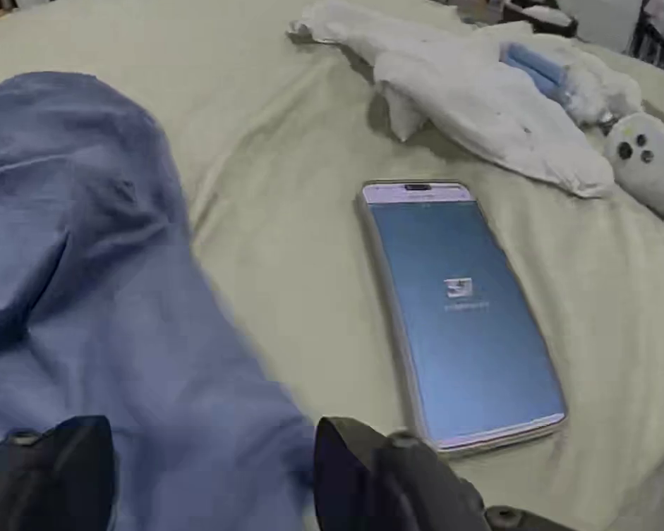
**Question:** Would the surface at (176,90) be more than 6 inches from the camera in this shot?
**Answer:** yes

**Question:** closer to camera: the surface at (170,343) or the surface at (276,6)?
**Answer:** surface at (170,343)

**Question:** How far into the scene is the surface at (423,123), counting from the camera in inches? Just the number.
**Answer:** 11.3

